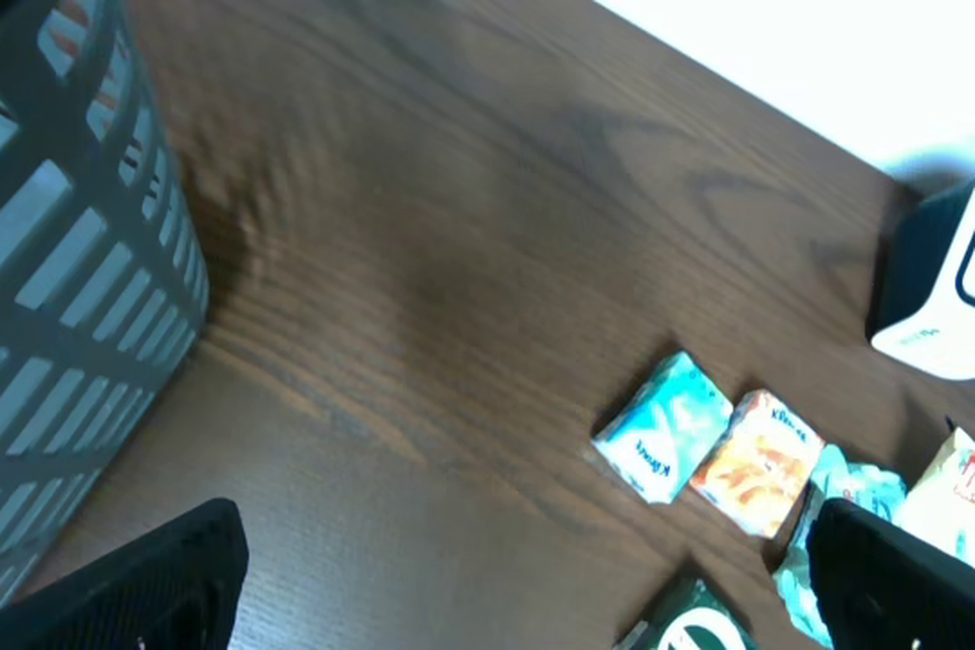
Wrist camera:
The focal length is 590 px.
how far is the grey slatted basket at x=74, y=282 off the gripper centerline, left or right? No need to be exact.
Maybe 12 centimeters to the left.
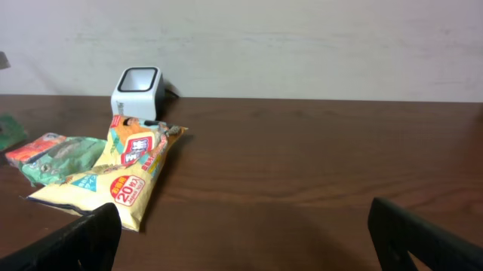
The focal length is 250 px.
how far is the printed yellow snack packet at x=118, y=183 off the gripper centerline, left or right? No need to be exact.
Maybe 14 centimeters to the left.
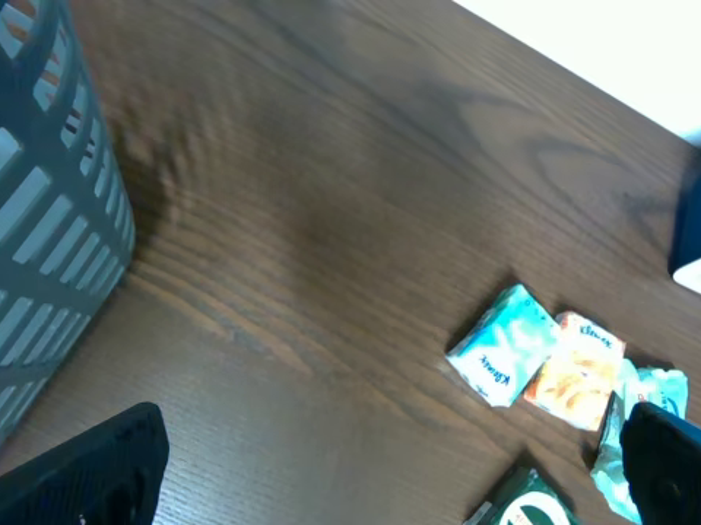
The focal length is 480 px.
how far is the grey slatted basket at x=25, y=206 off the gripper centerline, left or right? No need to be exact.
Maybe 12 centimeters to the left.
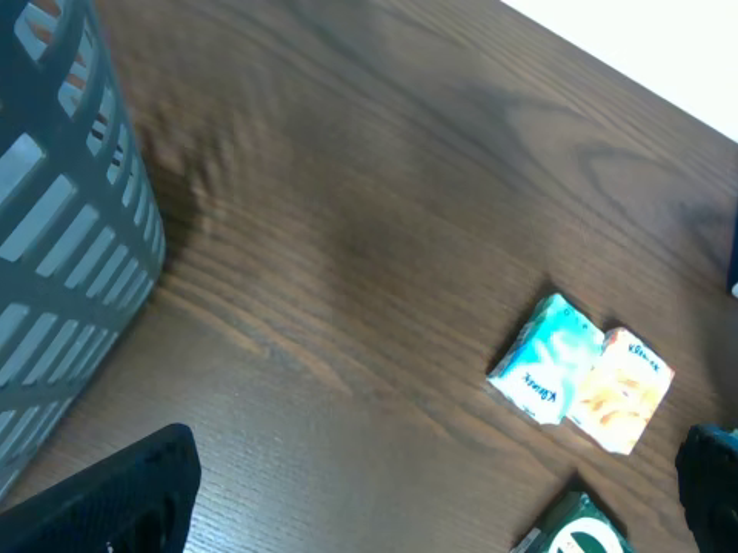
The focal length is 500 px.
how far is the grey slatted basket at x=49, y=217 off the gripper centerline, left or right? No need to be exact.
Maybe 12 centimeters to the left.
